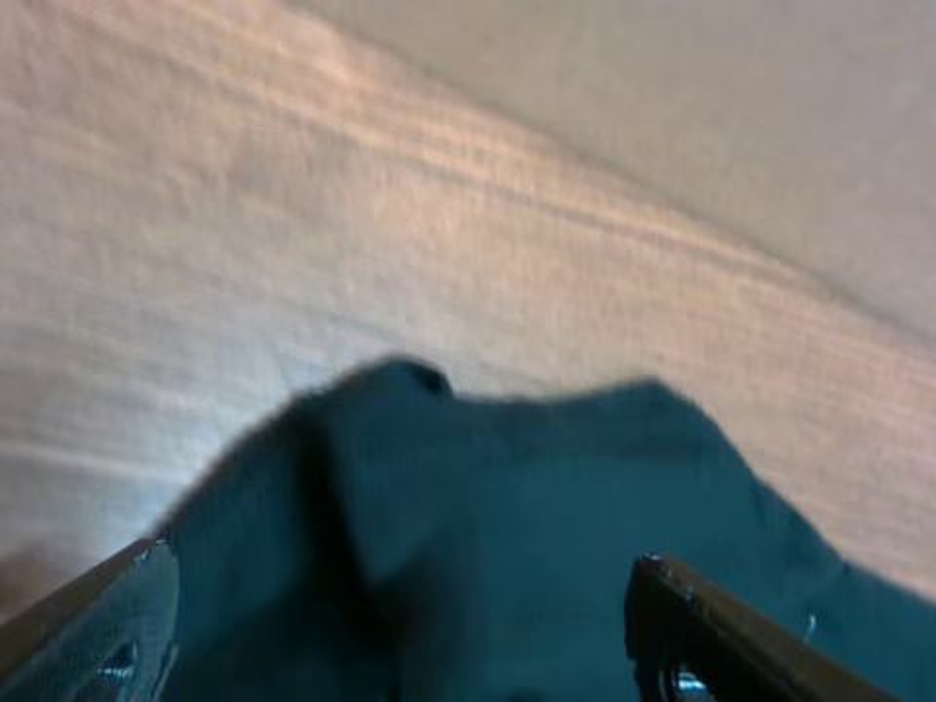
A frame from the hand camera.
what's the forward distance to the dark cloth near column 412, row 535 from the fingertips along the gripper's pointing direction
5.8cm
is it lined up with the dark cloth near column 412, row 535 within 2cm or not
No
